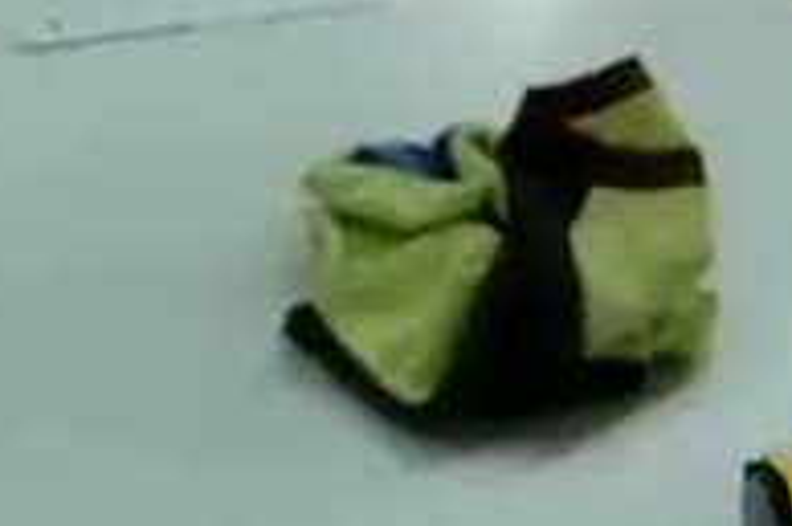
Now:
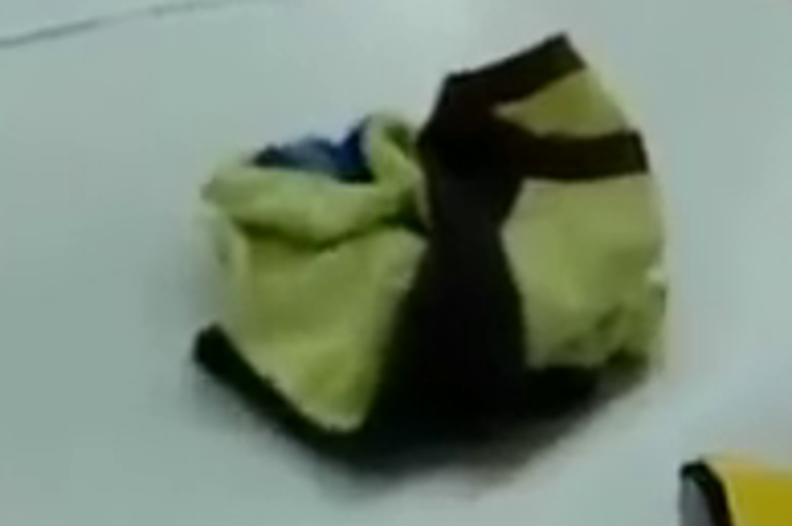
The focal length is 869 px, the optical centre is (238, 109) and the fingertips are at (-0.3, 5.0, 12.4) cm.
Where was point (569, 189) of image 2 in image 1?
[632, 198]
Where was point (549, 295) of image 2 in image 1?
[609, 293]
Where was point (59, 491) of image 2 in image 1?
[153, 447]
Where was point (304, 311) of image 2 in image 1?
[387, 294]
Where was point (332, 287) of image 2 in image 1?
[414, 273]
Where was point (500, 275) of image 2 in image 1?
[566, 271]
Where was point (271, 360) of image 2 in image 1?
[356, 336]
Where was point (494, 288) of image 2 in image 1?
[560, 283]
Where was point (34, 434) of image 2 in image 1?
[133, 395]
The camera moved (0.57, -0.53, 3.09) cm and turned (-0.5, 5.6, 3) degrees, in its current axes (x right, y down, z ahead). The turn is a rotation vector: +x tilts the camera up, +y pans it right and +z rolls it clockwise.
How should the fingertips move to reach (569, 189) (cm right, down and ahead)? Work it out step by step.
Same point in image 1: (632, 198)
Lens distortion: too large to triangulate
Estimated depth ~ 31.3 cm
Right of the camera ~ 12.6 cm
Down from the camera ~ 3.0 cm
From the fingertips = (right, down, depth) - fingertips = (12.6, 3.0, 31.3) - (-0.3, 5.0, 12.4) = (12.9, -2.0, 18.9) cm
Would the fingertips close on that exact spot? no
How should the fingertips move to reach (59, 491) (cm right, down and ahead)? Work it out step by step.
Same point in image 1: (153, 447)
Lens distortion: too large to triangulate
Estimated depth ~ 26.9 cm
Right of the camera ~ -6.1 cm
Down from the camera ~ 12.9 cm
From the fingertips = (right, down, depth) - fingertips = (-6.1, 12.9, 26.9) - (-0.3, 5.0, 12.4) = (-5.8, 7.9, 14.5) cm
Would the fingertips close on that exact spot? no
